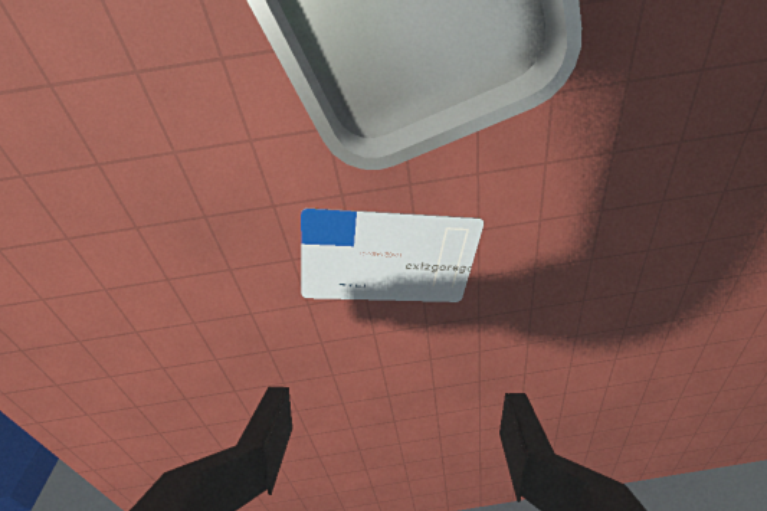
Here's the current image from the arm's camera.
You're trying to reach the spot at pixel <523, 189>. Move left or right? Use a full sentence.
Relative to my fingers, the spot at pixel <523, 189> is on my right.
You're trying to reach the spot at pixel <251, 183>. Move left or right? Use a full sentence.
Relative to my fingers, the spot at pixel <251, 183> is on my left.
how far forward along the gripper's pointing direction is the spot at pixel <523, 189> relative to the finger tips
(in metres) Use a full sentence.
The gripper's remaining advance to be level with the spot at pixel <523, 189> is 0.078 metres.
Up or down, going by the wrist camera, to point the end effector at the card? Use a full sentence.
Aiming the end effector at the card requires, in the camera image, a move up.
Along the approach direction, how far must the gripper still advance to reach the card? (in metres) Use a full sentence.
Looking down the gripper's axis, the fingertips are behind the card by 0.078 metres.
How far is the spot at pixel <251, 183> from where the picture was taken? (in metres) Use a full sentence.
Looking through the camera, the spot at pixel <251, 183> is about 0.182 metres away.
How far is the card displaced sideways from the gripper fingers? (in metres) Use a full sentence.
For the fingers to line up with the card, the hand should shift 0.006 metres left.
